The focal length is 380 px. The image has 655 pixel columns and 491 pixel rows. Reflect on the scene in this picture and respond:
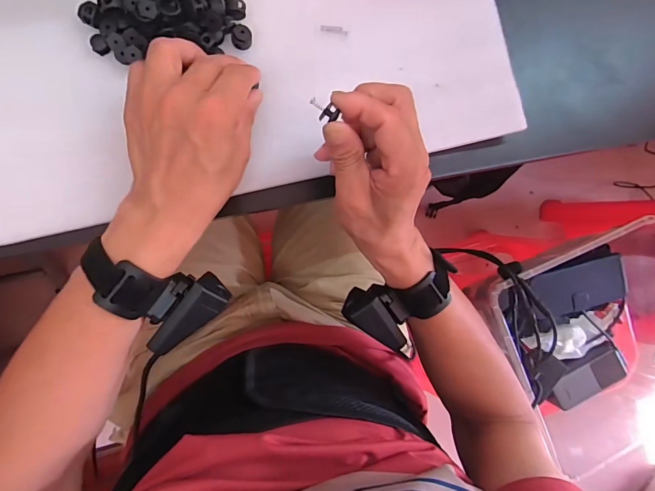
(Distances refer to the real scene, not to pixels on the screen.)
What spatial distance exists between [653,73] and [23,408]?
611 millimetres

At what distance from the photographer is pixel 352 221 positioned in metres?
0.286

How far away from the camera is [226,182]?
27.9cm

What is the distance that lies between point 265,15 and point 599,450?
31.87 inches

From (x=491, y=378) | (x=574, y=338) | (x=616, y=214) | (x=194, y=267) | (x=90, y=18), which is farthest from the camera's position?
(x=616, y=214)

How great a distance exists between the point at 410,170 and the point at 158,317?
21.4 cm

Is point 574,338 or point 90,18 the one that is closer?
point 90,18

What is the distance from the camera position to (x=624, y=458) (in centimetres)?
141.4

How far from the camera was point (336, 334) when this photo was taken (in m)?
0.456

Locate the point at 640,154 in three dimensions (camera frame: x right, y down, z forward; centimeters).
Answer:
(102.8, -29.9, 126.0)

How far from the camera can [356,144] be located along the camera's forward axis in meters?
0.265

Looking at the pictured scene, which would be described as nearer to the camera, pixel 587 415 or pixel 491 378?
pixel 491 378

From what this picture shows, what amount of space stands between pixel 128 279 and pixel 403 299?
0.220 m

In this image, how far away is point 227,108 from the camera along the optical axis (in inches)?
9.83

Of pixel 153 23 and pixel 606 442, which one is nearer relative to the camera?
pixel 153 23

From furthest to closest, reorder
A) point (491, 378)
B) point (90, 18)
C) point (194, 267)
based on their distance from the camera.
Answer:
point (194, 267) > point (491, 378) > point (90, 18)

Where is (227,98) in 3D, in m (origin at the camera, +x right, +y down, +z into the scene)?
(-0.066, -0.096, 0.252)

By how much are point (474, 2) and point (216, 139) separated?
0.910ft

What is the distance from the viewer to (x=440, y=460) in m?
0.308

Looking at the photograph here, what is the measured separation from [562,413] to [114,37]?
0.807 m

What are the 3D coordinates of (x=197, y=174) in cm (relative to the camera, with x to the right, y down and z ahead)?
(-8.8, -4.8, 26.0)

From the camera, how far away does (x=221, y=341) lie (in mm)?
437

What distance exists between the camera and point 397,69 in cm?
34.8
